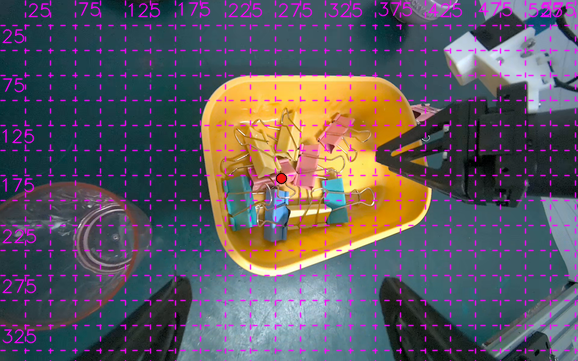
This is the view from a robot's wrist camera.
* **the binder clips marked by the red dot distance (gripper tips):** 136 mm
